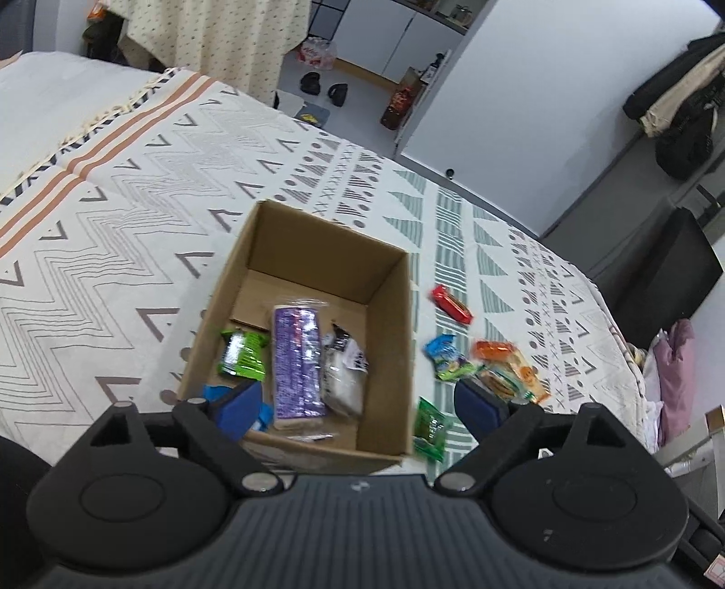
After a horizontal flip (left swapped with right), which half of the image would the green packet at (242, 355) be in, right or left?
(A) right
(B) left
A
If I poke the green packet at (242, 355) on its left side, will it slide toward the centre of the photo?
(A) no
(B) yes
B
